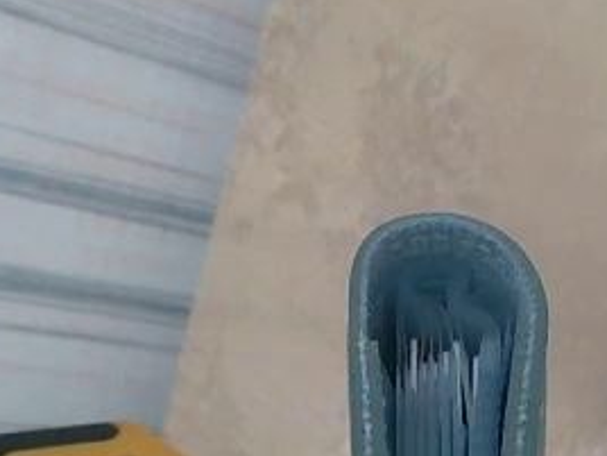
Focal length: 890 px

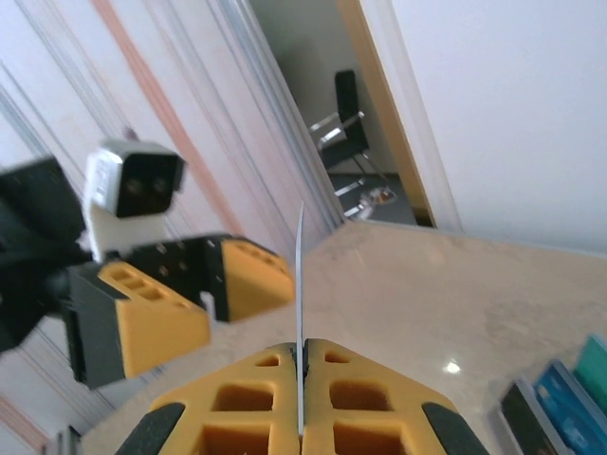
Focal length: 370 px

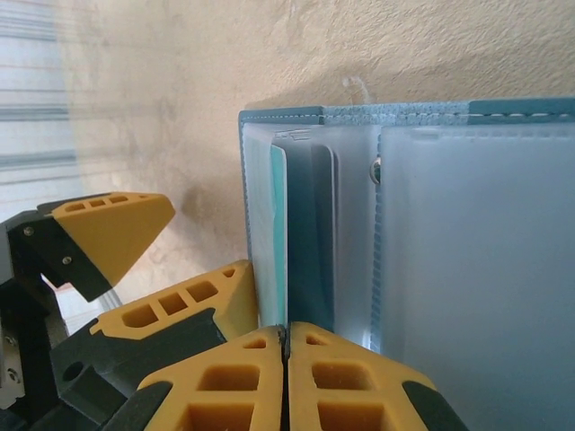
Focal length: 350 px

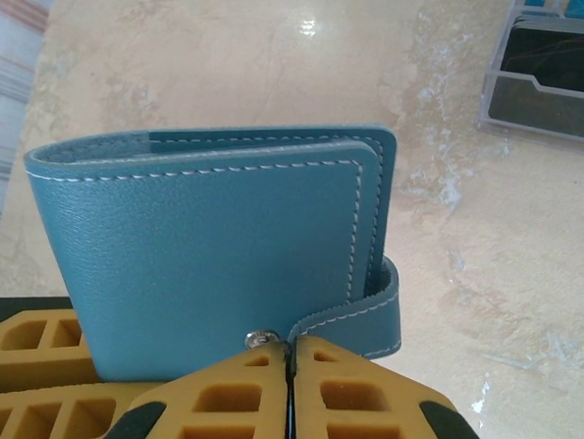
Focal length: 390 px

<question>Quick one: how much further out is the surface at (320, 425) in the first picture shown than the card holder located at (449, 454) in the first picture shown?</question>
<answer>approx. 400 mm</answer>
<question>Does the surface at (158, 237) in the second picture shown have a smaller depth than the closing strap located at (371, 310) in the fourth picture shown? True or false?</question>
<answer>false</answer>
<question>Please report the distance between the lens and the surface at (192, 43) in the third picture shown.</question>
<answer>approx. 172 mm</answer>
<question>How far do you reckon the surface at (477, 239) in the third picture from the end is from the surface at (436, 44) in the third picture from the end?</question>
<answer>approx. 334 mm</answer>
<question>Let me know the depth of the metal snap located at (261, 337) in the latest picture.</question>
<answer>approx. 94 mm</answer>
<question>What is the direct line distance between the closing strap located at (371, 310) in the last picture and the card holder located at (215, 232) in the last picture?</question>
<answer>approx. 43 mm</answer>
